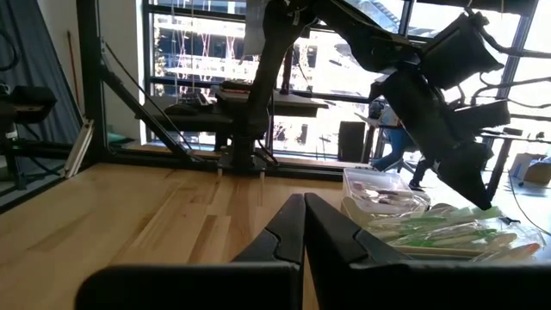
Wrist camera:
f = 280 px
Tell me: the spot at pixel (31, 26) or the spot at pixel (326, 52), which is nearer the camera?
The spot at pixel (31, 26)
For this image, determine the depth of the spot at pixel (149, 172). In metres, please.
0.66 metres
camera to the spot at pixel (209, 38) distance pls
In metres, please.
3.34 metres
